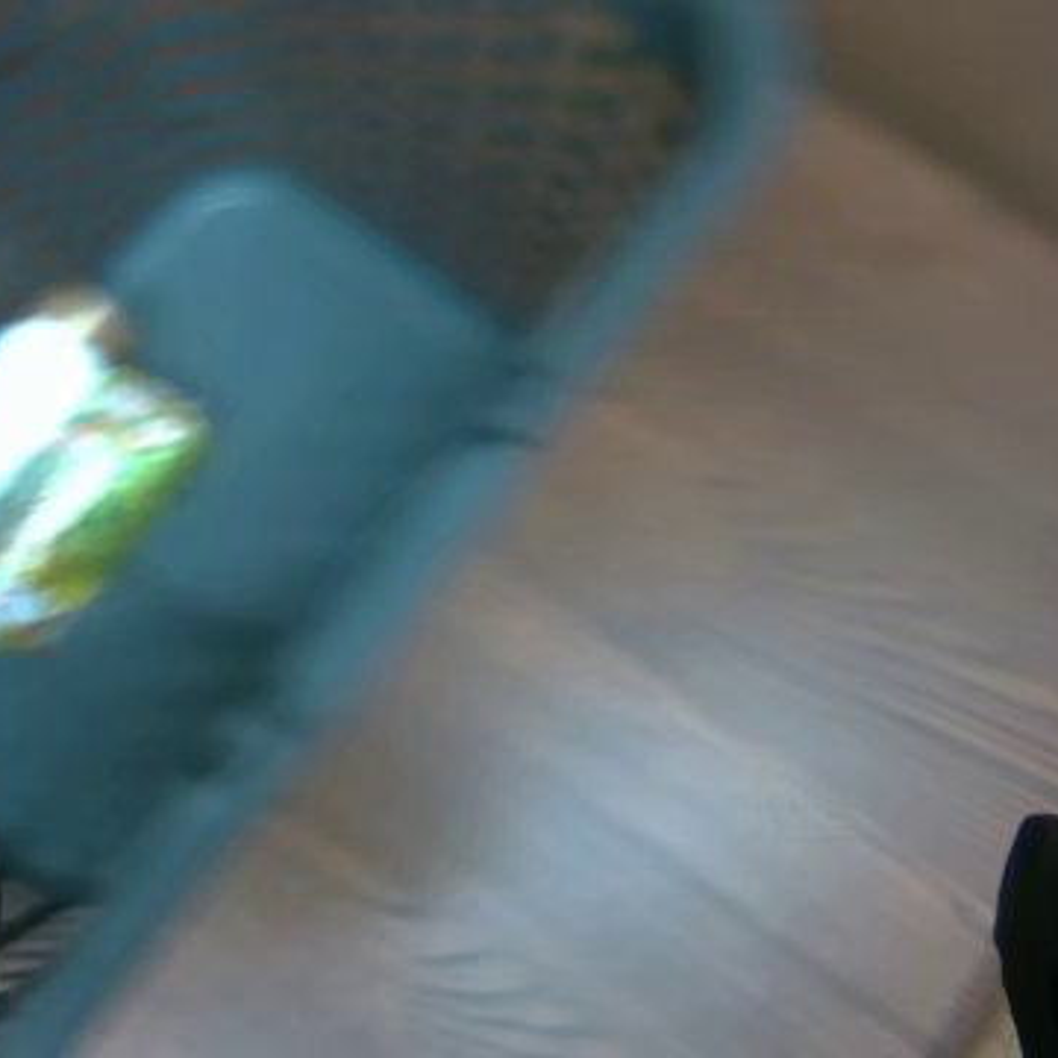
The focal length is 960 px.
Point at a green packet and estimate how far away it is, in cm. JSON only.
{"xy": [98, 486], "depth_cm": 45.8}
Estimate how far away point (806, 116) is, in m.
0.607
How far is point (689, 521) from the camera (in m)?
0.532
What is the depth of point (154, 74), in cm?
43.7
